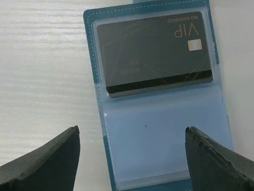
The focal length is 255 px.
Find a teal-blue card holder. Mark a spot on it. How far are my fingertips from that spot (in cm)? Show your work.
Where the fingertips would meet: at (131, 131), depth ≈ 15.0 cm
Teal-blue card holder: at (154, 97), depth ≈ 19.9 cm
Forward = object depth − fingertip depth = 19.9 − 15.0 = 4.9 cm
Right of the fingertips ≈ 1.7 cm
Down from the fingertips ≈ -2.1 cm
Straight-line distance = √(forward² + right² + down²) = √(4.9² + 1.7² + (-2.1)²) = 5.6 cm
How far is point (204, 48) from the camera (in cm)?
20.4
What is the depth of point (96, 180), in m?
0.203
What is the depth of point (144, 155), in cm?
19.4
